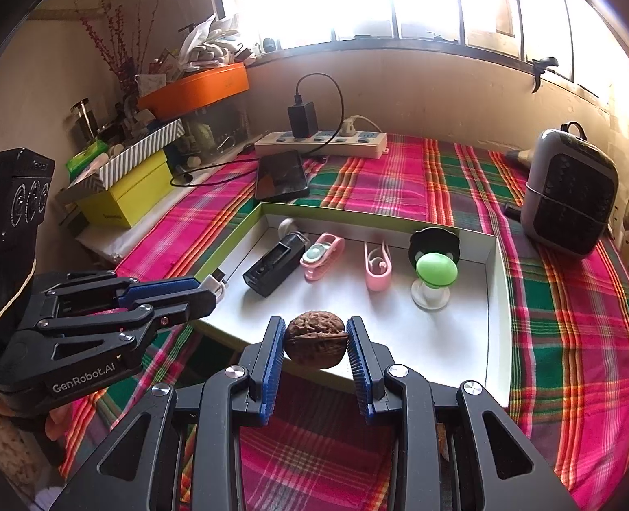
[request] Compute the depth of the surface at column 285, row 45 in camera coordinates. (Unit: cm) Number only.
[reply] 44
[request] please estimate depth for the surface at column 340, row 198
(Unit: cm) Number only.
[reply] 31
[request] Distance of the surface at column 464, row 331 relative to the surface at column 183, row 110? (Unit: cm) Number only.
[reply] 59
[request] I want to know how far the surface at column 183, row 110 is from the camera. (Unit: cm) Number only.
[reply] 41
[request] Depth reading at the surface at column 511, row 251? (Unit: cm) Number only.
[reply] 21
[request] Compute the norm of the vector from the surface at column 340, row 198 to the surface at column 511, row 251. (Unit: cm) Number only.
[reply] 22
